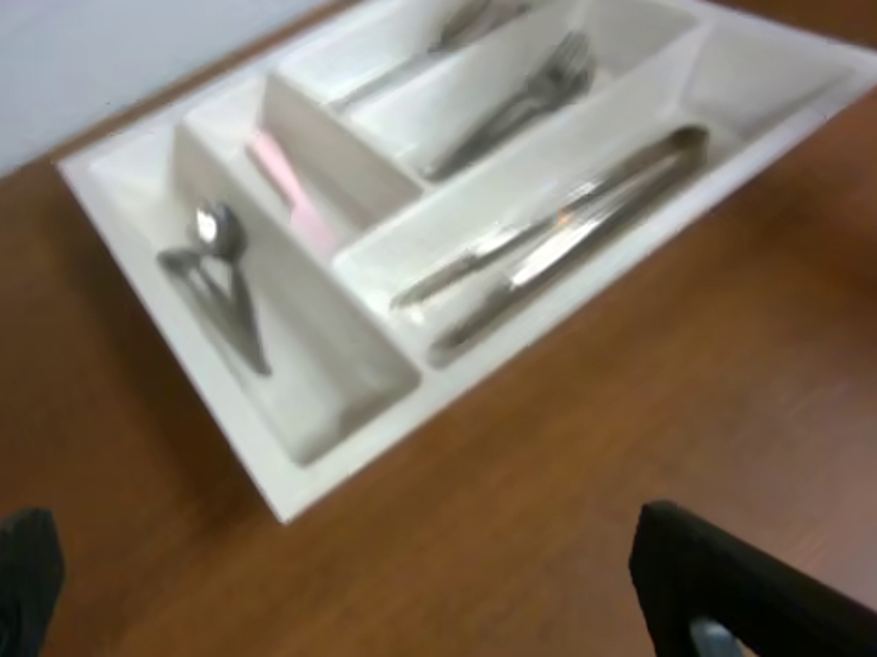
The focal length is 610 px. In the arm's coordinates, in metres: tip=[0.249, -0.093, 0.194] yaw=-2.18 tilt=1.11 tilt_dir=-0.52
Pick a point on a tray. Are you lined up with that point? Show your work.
Tray: pixel (310, 488)
Going straight down, the gripper lands: below the image
Error right in the image ≈ -0.044 m
Error up in the image ≈ 0.070 m
Image right, in the arm's axes = (cos(yaw), sin(yaw)) = (cos(-2.18), sin(-2.18)) = (-0.572, -0.820)
Image up, in the arm's axes = (-sin(yaw), cos(yaw)) = (0.820, -0.572)
Move = error right · image right + error up · image up = -0.044 · (-0.572, -0.820) + 0.070 · (0.820, -0.572) = (0.083, -0.004) m
Target = tip + move = (0.249, -0.093) + (0.083, -0.004) = (0.332, -0.097) m
Length of the move = √(0.083² + (-0.004)²) = 0.083 m
Lined up (within 0.02 m)? 0.083 ≥ 0.02, so no
